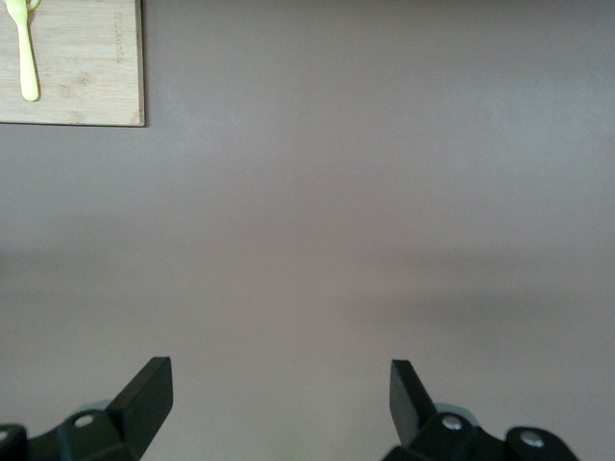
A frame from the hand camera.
I wonder if pixel x=431, y=21 is further away from the camera than pixel x=574, y=372. (yes/no)
no
Pixel x=374, y=395: more than 100 cm from the lens or not? (yes/no)
no
Is the gap between the camera and pixel x=5, y=125 smaller than 30 cm? (yes/no)
no
I want to know how far pixel x=128, y=248 is from the camera.
about 59.5 cm
Is pixel x=145, y=131 less than 76 cm from the camera? (yes/no)
yes
Where along the depth axis is pixel x=425, y=305, counting from the camera?
about 59.8 cm
